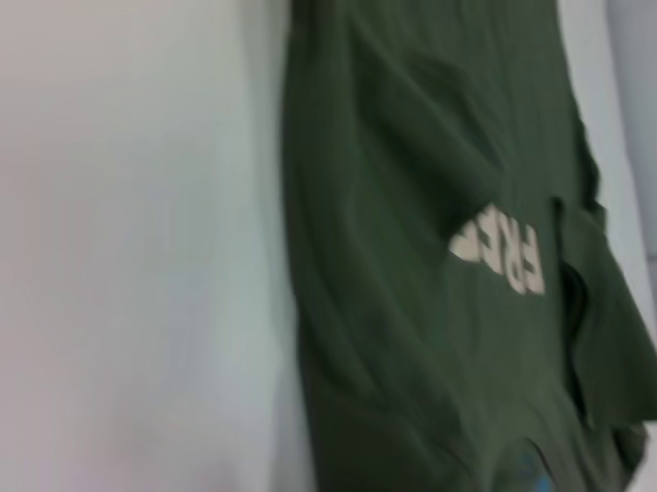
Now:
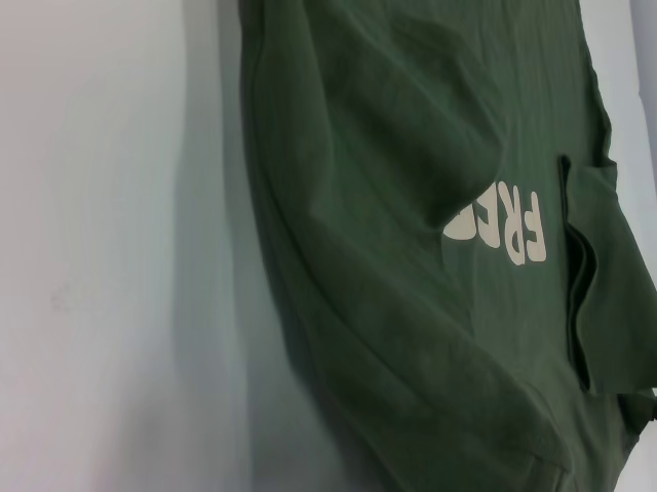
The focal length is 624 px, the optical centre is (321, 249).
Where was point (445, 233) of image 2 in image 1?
[451, 250]
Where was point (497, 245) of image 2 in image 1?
[498, 270]
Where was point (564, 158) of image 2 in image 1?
[557, 201]
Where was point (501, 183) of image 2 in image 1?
[502, 215]
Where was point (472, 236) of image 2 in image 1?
[476, 258]
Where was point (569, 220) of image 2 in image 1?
[563, 257]
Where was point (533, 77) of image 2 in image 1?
[528, 123]
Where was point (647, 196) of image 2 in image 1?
[634, 247]
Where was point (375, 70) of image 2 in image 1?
[395, 94]
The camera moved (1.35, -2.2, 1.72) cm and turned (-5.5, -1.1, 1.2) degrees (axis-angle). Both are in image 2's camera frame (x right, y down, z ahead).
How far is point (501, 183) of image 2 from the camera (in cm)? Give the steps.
Match in image 1: (502, 215)
Lens distortion: small
Corrected for the turn = (502, 215) rotated by (5.5, 1.1, -1.2) degrees = (516, 150)
Shift in y = 150 - 183 = -33 px
Pixels from centre = 150 - 249 = -99 px
Depth = (focal length * move down - pixels from centre * move ahead) / shift = (624 * (-2.2) - (-99) * 1.72) / (-33) = (-1372.8 - (-170.28)) / (-33) = -1202.52 / (-33) = 36.4 cm
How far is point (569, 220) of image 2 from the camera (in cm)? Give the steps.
Match in image 1: (563, 257)
Lens distortion: small
Corrected for the turn = (563, 257) rotated by (5.5, 1.1, -1.2) degrees = (577, 192)
Shift in y = 192 - 220 = -28 px
Pixels from centre = 192 - 249 = -57 px
Depth = (focal length * move down - pixels from centre * move ahead) / shift = (624 * (-2.2) - (-57) * 1.72) / (-28) = (-1372.8 - (-98.04)) / (-28) = -1274.76 / (-28) = 45.5 cm
